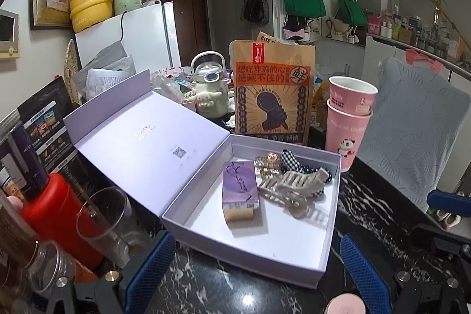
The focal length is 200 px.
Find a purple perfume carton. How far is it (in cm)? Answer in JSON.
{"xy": [240, 188], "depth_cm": 29.0}
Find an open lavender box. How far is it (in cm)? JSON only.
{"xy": [244, 258], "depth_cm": 23.4}
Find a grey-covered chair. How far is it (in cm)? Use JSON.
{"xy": [413, 135], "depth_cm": 64.5}
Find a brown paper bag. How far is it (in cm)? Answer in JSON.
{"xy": [274, 98], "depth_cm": 36.8}
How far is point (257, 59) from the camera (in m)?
0.316
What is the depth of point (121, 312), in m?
0.045
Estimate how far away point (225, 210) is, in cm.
28.7
